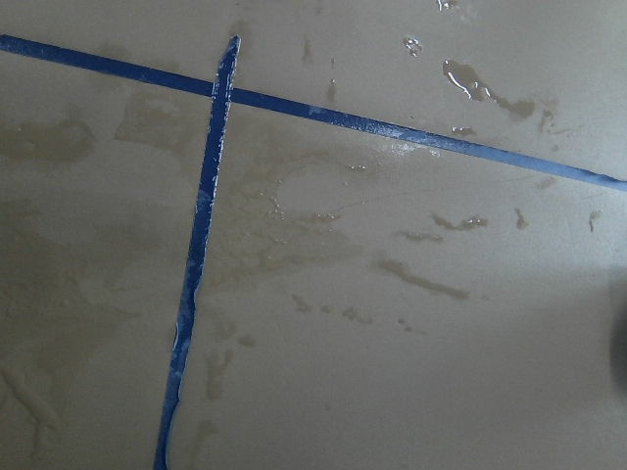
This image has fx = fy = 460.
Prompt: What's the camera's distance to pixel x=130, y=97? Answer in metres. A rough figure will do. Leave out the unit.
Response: 0.28

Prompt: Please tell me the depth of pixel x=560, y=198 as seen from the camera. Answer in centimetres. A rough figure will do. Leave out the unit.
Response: 36

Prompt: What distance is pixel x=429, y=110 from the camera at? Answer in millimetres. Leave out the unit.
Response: 336

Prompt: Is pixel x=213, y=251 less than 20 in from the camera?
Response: Yes.

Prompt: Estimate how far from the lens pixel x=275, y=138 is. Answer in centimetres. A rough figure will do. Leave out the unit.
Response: 30

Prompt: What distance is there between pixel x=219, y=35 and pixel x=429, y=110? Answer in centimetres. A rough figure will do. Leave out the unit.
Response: 16

